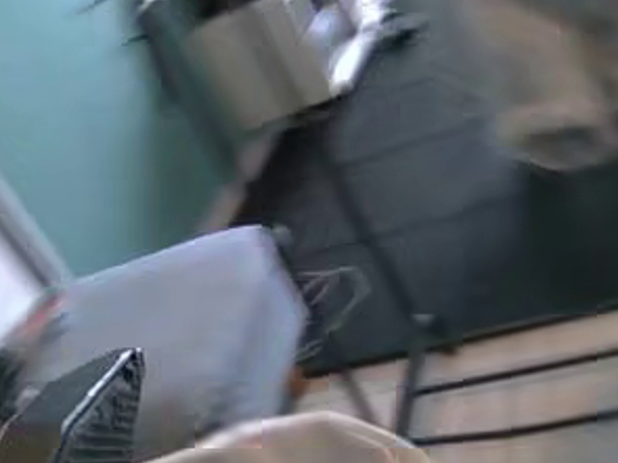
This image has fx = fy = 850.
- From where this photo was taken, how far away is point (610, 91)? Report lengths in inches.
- 37.2 inches
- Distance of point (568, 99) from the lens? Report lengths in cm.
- 94.9 centimetres
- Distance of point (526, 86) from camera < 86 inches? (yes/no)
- Yes
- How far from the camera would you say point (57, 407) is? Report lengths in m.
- 0.095 metres
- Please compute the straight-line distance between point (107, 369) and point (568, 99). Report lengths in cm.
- 91.5 centimetres
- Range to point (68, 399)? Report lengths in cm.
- 9.7 centimetres
